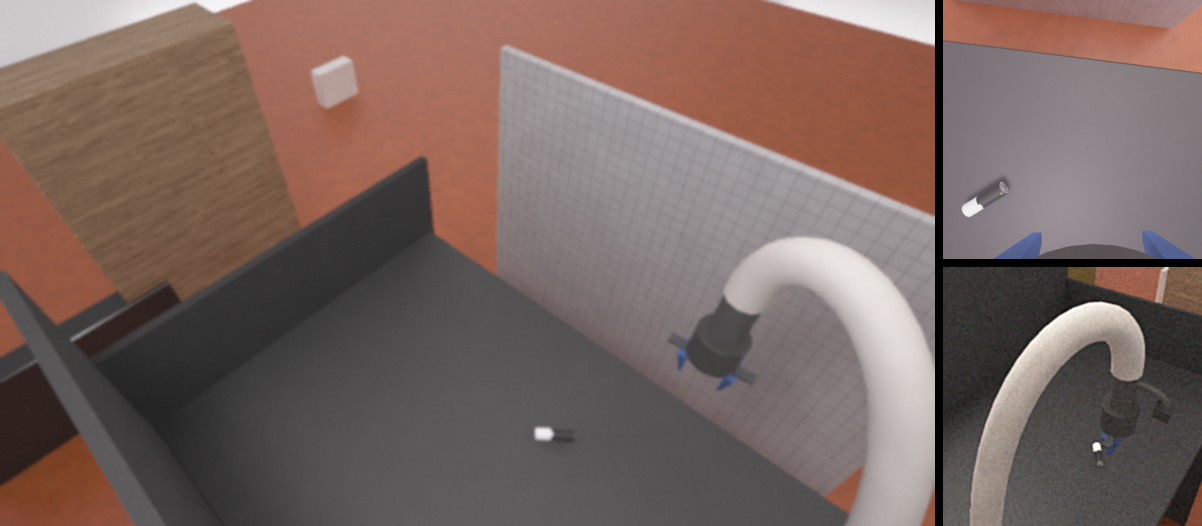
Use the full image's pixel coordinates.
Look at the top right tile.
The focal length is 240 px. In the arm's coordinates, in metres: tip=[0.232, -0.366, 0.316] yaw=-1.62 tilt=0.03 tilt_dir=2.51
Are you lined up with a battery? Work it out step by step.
Battery: at (985, 199)
Where the gripper would land: (1094, 138)
Error right in the picture ≈ -0.165 m
Error up in the picture ≈ -0.087 m
Picture right, in the arm's axes = (cos(yaw), sin(yaw)) = (cos(-1.62), sin(-1.62)) = (-0.049, -0.999)
Picture up, in the arm's axes = (-sin(yaw), cos(yaw)) = (0.999, -0.049)
Move = error right × picture right + error up × picture up = -0.165 × (-0.049, -0.999) + (-0.087) × (0.999, -0.049) = (-0.079, 0.169) m
Goal = tip + move = (0.232, -0.366) + (-0.079, 0.169) = (0.153, -0.197) m
Distance to move = √((-0.079)² + 0.169²) = 0.187 m
Lined up (within 0.02 m)? 0.187 ≥ 0.02, so no
